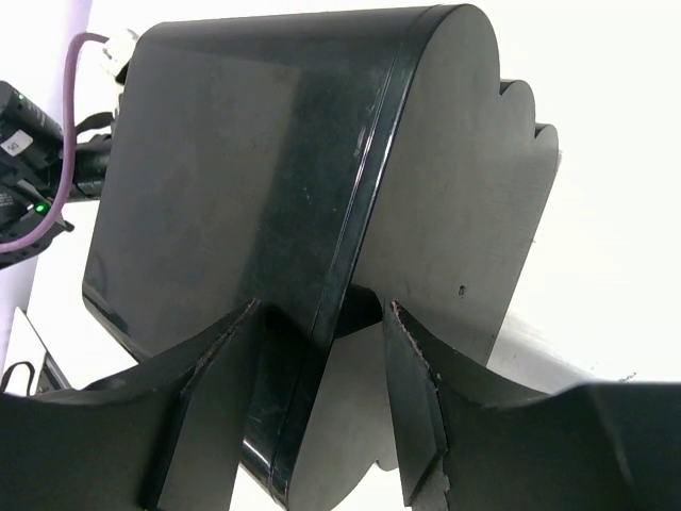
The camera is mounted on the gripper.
For this image, determine the depth of the point at <187, 228>.
=> 0.182 m
Work out how far the point at <281, 188> is from the camera's viewpoint.
=> 0.148 m
Depth order question: does the point at <417, 40> come after the point at <646, 184> going away from the camera?
=> no
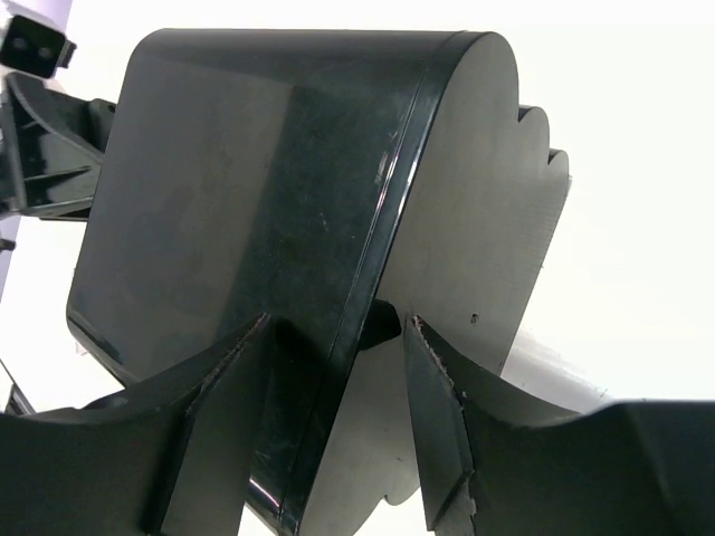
For this image, determine the depth of the point at <346, 127>.
=> 0.140 m
Work out how far the point at <626, 86> is from the camera's viewpoint.
=> 0.257 m
Depth order question: does the point at <107, 83> come after the point at <171, 143> going away from the camera?
=> yes
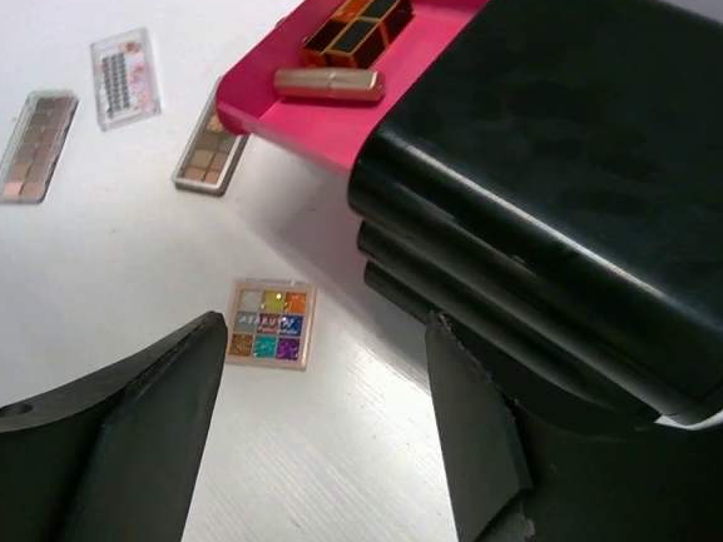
For this image, determine the depth of the point at <610, 175>.
=> 0.220 m
Work out how far the point at <488, 376> is from the camera's viewpoint.
=> 0.096 m
Depth order question: does the point at <211, 490> come after the point at <714, 404> going away from the camera?
=> yes
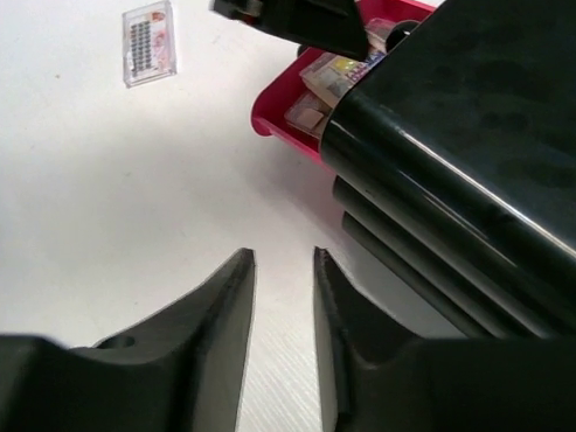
For this image, determine the depth of the point at <339, 178>.
=> 0.309 m
Work out how far the point at <487, 56> is from the camera's viewpoint.
=> 0.242 m
Depth order question: does the point at <127, 89> come after the point at <545, 28> going away from the camera?
=> yes
